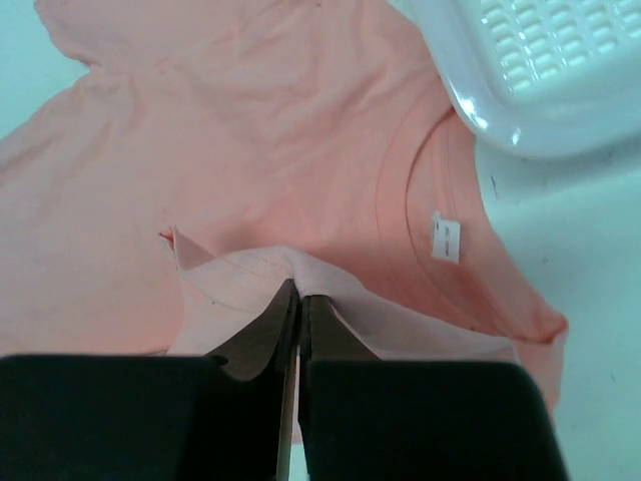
Report the depth difference of the spot at (568, 102) with respect to the spot at (489, 135). In centimeters, please.
That's about 7.6 centimeters.

Next: depth of the spot at (32, 167) minus depth of the spot at (287, 236). In centimeters, please.
Around 5.3 centimeters deeper.

Given the spot at (157, 174) and the spot at (414, 35), return the one closer to the camera.
The spot at (414, 35) is closer to the camera.

What depth does the camera see the spot at (344, 256) at? In centimeters, please.
About 27.7 centimeters.

